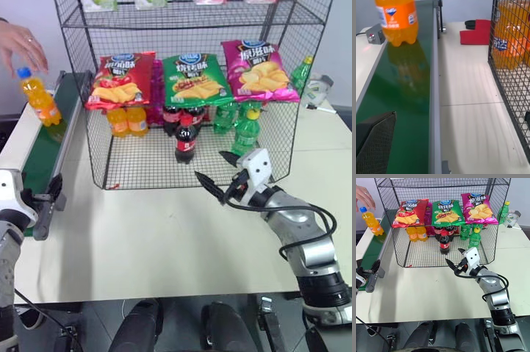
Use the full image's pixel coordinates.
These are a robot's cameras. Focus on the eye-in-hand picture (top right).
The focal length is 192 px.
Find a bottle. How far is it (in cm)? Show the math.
Location: (396, 14)
Opposite edges: (380, 16), (416, 10)
Apparent span = √((416 − 380)² + (16 − 10)²) = 36 px
True span ≈ 6.3 cm
Distance from the camera = focal length × true span ÷ apparent span = 192 × 6.3 ÷ 36 = 33.6 cm
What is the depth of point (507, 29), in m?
0.34
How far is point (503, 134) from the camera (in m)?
0.27
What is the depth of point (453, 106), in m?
0.32
